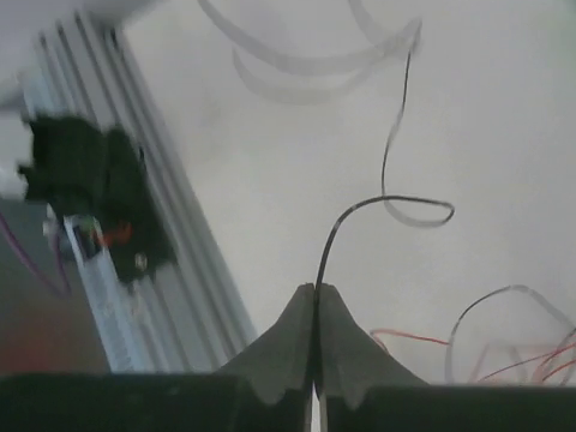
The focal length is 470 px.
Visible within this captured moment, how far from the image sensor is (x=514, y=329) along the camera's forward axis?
0.41 metres

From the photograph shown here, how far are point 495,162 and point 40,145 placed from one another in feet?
1.41

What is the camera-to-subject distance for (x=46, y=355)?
1.807 feet

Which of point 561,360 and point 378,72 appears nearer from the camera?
point 561,360

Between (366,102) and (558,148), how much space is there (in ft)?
0.67

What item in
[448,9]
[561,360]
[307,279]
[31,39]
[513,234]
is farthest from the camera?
[31,39]

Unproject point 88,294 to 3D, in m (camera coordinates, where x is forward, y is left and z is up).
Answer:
(0.554, 0.232, -0.092)

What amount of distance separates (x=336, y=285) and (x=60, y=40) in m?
0.54

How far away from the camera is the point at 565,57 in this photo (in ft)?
1.55

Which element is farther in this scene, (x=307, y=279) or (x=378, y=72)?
(x=378, y=72)

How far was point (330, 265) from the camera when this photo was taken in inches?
18.78

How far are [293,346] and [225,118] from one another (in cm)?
50.7

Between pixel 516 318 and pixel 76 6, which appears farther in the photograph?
pixel 76 6

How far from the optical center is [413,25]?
53.8 cm

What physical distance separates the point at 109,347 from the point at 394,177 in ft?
1.19

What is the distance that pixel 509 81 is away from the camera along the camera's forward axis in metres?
0.48

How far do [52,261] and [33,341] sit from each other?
3.87 inches

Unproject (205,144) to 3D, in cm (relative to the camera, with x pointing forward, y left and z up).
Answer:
(57.1, 9.7, 8.4)

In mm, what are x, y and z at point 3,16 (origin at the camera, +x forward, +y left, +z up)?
(654, 373, 261)

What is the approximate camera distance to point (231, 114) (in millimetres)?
573

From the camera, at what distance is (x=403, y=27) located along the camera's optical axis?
54.1cm

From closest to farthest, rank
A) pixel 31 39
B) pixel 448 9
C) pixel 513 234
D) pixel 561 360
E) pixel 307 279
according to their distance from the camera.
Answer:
pixel 561 360 < pixel 513 234 < pixel 307 279 < pixel 448 9 < pixel 31 39

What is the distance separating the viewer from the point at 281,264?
0.49 meters
